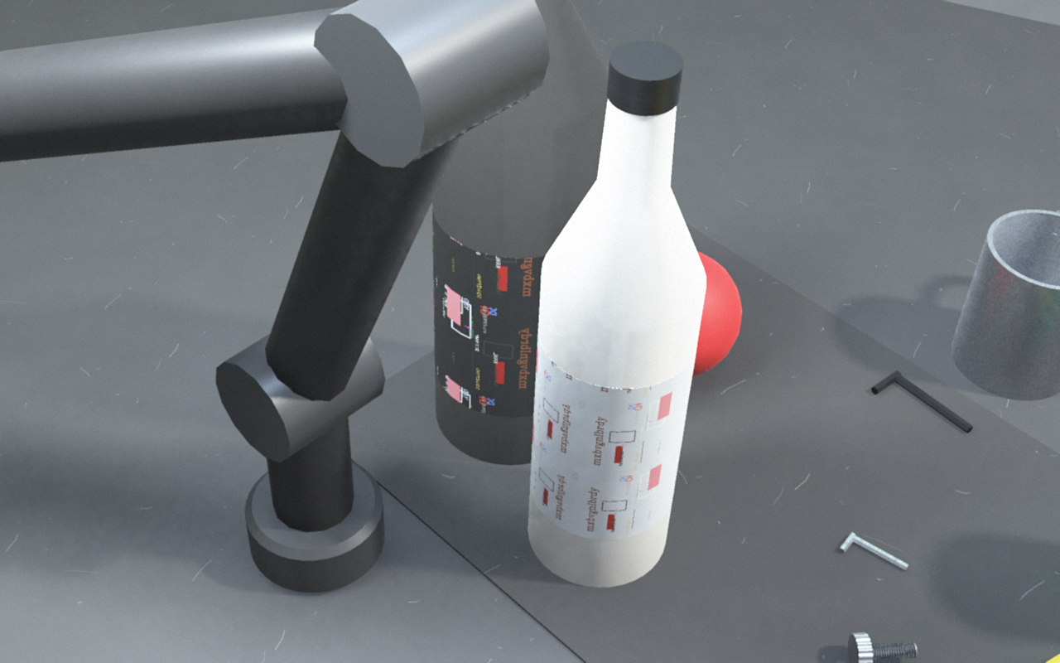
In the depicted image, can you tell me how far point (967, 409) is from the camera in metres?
0.86

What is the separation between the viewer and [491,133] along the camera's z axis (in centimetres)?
65.9

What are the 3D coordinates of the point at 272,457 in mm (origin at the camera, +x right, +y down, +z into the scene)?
(-123, 60, 678)

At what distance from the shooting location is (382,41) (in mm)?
450

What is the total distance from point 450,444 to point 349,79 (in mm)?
381

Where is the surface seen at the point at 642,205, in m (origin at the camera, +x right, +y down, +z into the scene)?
(0.048, -0.054, 0.606)

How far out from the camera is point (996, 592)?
2.492ft

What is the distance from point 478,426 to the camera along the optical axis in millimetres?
797

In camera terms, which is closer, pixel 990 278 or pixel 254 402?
pixel 254 402

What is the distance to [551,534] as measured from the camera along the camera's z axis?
74.0cm

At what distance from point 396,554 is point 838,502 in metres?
0.25

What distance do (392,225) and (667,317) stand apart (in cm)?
14.9

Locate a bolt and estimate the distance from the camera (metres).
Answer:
(871, 652), 0.708 metres

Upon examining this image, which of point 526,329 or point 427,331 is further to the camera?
point 427,331

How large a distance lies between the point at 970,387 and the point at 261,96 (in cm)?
54.3

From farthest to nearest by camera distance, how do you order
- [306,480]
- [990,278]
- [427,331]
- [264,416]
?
1. [427,331]
2. [990,278]
3. [306,480]
4. [264,416]

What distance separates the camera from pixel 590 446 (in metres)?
0.68

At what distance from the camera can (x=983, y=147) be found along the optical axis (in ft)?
3.49
